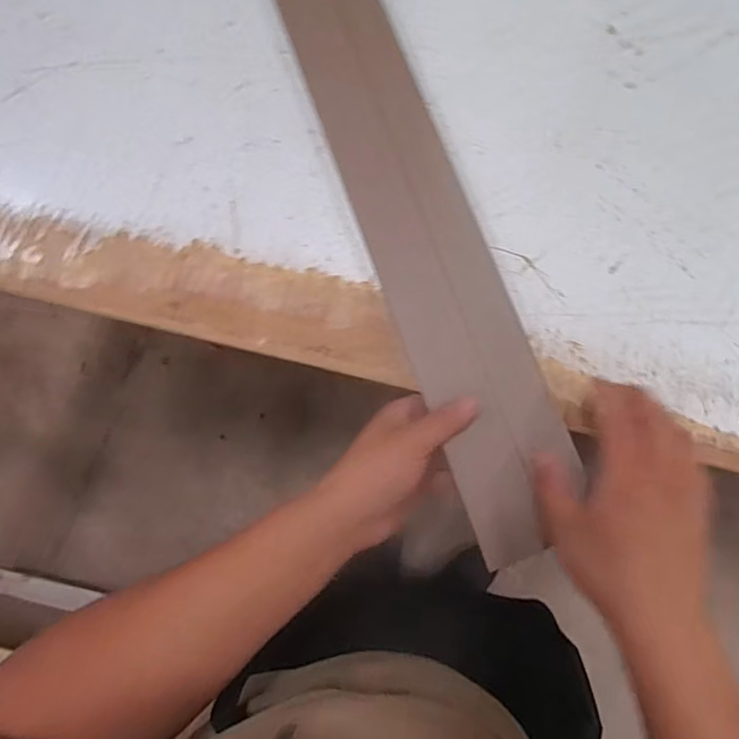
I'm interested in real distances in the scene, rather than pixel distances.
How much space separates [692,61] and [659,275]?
20.6 cm

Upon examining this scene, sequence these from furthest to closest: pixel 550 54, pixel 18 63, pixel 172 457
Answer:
pixel 172 457 > pixel 18 63 > pixel 550 54

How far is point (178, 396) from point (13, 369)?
0.47 meters

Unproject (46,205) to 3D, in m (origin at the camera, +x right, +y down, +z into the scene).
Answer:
(-0.262, -0.137, 0.491)

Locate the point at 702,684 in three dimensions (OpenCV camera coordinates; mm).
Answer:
(179, 169, 291)

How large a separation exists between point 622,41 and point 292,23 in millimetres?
292

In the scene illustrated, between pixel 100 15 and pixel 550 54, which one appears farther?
pixel 100 15

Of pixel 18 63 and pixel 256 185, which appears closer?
pixel 256 185

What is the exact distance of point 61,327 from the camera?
1.43 meters

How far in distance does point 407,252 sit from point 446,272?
34mm

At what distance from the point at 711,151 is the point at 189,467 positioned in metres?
1.19

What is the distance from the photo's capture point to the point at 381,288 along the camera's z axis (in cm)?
43.6

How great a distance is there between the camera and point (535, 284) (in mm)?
426

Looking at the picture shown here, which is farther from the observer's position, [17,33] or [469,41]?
[17,33]

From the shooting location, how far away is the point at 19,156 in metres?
0.51

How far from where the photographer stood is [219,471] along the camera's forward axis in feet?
4.35

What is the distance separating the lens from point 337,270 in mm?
448

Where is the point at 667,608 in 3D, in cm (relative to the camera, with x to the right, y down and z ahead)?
(16.7, 13.3, 30.2)

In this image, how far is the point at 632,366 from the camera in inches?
16.04

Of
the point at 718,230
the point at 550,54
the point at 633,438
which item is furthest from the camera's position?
the point at 550,54

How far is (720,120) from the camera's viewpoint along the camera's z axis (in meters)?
0.43

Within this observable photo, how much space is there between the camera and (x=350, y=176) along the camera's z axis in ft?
1.47

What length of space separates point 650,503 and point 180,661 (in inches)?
10.87
